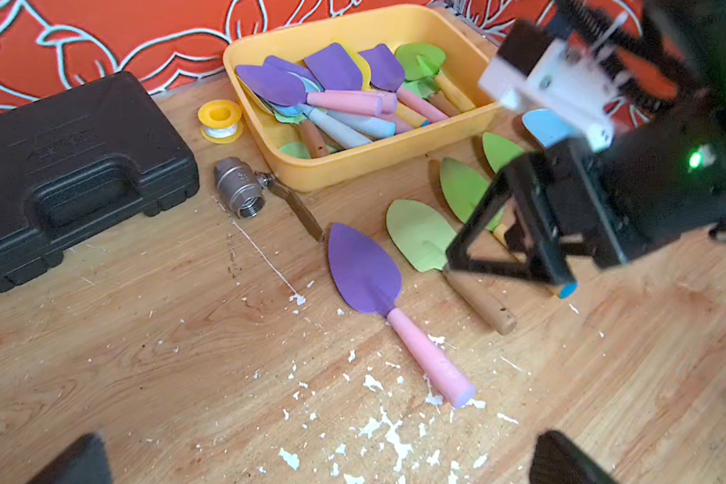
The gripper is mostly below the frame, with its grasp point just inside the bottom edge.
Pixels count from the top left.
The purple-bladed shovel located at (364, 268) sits 39.1 cm from the gripper's fingertips.
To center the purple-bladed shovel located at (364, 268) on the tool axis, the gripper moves 5.2 cm right and 18.8 cm down.
